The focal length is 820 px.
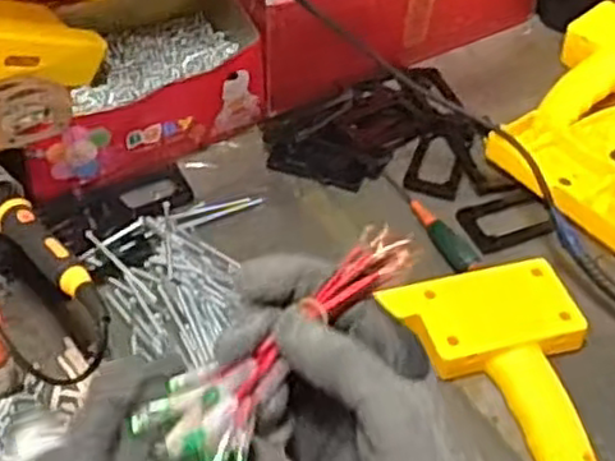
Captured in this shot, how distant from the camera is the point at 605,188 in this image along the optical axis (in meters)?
0.63

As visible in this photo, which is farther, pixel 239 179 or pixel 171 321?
pixel 239 179

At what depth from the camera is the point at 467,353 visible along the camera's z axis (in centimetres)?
52.6

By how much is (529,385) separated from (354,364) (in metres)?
0.23

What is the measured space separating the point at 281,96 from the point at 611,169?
265 millimetres

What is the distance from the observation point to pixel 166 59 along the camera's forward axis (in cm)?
69.9

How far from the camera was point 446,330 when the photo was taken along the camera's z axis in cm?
53.4

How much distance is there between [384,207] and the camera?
2.059ft

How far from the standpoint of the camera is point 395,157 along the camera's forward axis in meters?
0.67

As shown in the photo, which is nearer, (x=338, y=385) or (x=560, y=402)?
(x=338, y=385)

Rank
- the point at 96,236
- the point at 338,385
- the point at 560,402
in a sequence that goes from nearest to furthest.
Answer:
the point at 338,385 → the point at 560,402 → the point at 96,236

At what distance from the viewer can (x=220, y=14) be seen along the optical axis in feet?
2.37

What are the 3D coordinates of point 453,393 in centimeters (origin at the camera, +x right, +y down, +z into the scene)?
(8.7, 9.6, 52.3)

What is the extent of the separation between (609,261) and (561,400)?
11.1 cm

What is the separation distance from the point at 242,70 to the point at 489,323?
0.864 feet

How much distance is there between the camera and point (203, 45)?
28.37 inches

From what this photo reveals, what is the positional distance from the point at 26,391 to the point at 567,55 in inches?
20.73

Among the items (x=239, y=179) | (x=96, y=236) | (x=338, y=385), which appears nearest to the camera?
(x=338, y=385)

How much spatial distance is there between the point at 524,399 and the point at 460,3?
14.59 inches

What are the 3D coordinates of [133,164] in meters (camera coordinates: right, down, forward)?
(-0.136, -0.052, 0.639)

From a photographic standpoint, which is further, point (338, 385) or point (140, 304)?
point (140, 304)

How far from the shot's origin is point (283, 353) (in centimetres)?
33.6

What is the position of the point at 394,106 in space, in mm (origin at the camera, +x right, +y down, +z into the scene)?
(72, -104, 686)
